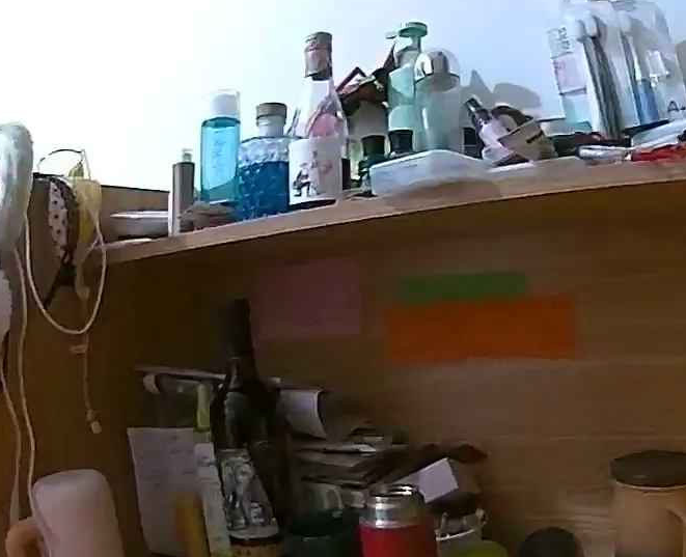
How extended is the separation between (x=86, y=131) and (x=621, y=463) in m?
0.967

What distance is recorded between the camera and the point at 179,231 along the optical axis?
2.061ft

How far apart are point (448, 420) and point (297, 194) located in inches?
11.94

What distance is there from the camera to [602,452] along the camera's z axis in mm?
591

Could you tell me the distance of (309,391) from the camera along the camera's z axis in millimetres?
634

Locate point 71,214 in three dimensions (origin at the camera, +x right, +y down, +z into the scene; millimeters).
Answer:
(-283, -77, 622)

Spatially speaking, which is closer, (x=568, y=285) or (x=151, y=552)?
(x=568, y=285)

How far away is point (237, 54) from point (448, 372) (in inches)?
20.89

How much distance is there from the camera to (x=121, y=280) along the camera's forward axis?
0.712 meters

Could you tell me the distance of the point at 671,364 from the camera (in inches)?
21.92

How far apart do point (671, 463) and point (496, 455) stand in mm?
195

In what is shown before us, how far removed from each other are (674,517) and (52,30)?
1.302 meters

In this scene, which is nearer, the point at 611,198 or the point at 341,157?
the point at 611,198

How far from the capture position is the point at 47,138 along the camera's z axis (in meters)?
1.100

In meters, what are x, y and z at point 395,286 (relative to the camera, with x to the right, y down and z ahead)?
(0.059, 0.009, 0.713)

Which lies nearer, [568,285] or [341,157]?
[341,157]

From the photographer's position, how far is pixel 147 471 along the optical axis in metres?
0.679

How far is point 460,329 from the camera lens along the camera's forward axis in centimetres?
67.3

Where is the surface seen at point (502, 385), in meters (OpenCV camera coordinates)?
(0.167, 0.111, 0.648)

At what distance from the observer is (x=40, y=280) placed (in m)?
0.605

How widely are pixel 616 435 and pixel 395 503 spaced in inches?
10.01

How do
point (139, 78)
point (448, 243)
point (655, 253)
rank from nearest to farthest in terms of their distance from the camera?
point (655, 253), point (448, 243), point (139, 78)

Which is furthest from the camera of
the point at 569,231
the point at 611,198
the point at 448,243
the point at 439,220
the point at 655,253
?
the point at 448,243
